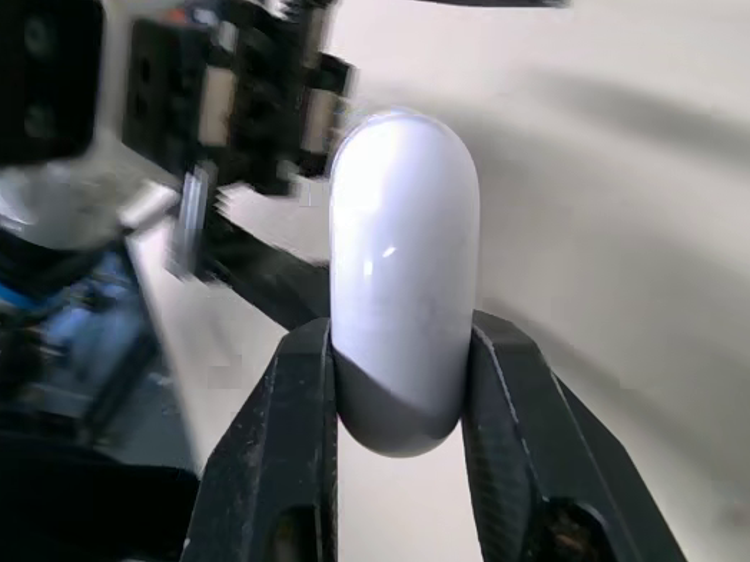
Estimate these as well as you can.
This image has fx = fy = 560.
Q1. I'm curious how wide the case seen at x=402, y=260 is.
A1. I'd say 21 millimeters.

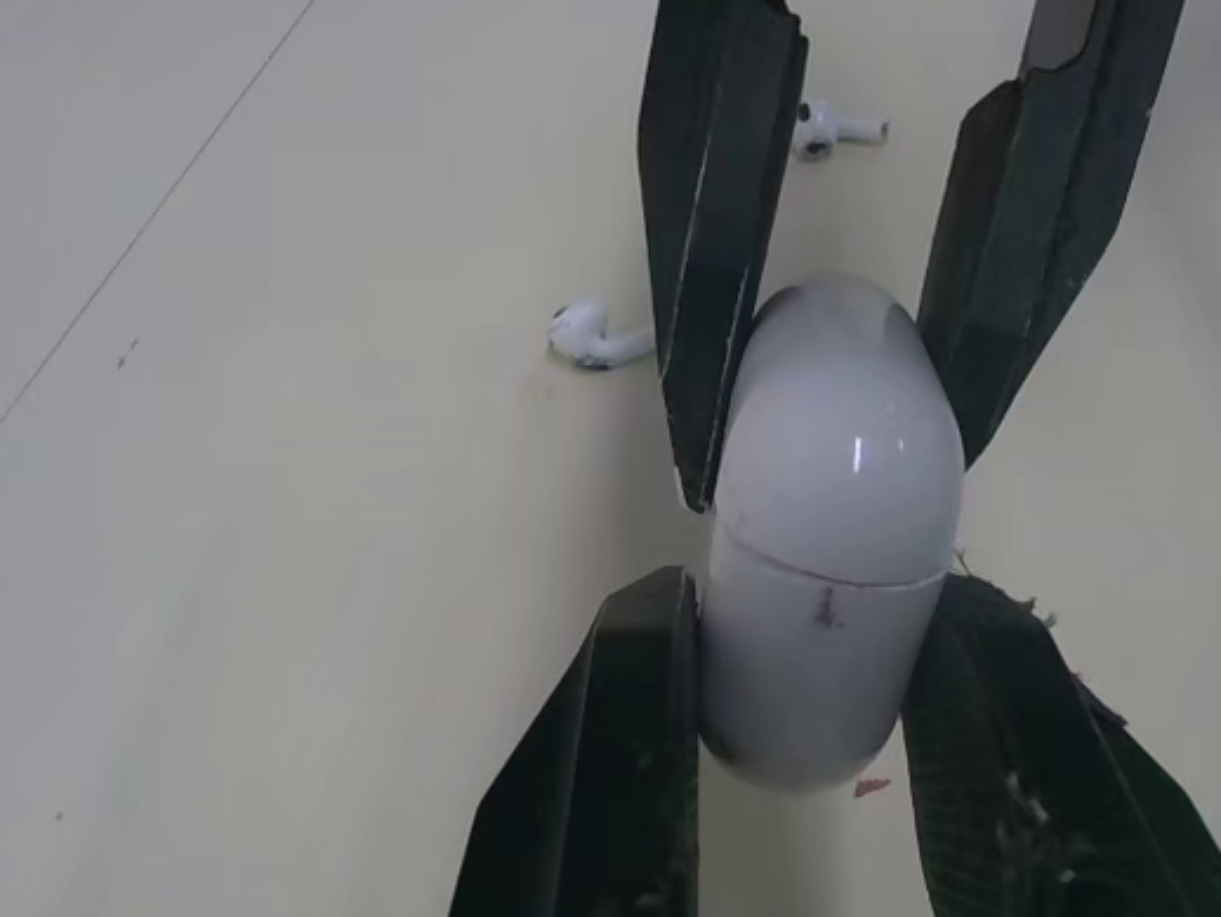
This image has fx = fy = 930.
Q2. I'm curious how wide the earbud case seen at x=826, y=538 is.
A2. I'd say 20 millimeters.

